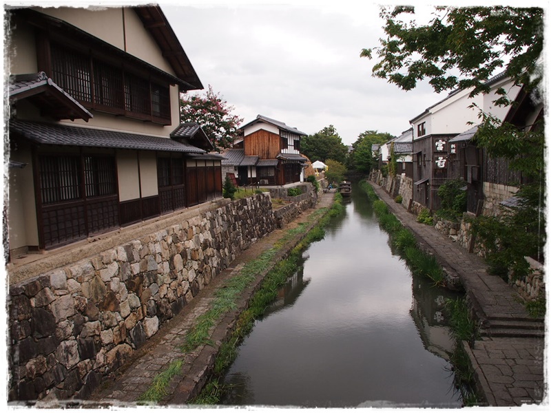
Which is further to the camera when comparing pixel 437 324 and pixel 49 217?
pixel 437 324

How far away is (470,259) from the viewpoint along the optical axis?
1504cm

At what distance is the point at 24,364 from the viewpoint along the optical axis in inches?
224

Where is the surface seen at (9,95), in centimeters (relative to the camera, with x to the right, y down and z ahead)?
(-409, -171, 601)

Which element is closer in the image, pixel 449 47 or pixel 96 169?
pixel 449 47

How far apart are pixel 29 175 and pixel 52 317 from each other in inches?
116

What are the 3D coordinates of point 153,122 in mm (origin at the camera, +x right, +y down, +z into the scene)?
(-4074, -2812, 13023)

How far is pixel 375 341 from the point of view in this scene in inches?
416

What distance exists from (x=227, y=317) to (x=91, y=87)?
693 centimetres

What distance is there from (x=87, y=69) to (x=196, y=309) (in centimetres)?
700

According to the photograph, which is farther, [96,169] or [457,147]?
[457,147]

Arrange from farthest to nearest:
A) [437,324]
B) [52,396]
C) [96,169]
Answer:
[437,324] > [96,169] > [52,396]

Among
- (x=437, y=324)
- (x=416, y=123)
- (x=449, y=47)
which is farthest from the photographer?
(x=416, y=123)

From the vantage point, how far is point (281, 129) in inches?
1404

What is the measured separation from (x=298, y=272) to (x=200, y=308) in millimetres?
7005

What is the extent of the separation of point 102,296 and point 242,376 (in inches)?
139

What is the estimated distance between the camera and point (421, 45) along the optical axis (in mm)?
8781

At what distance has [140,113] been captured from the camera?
40.3ft

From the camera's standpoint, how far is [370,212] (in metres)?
37.0

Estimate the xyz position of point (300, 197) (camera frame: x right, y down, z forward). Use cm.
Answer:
(214, -73, 3331)

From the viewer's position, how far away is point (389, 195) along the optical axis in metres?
44.8

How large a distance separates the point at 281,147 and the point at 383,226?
12654mm

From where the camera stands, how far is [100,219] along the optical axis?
9.80 meters
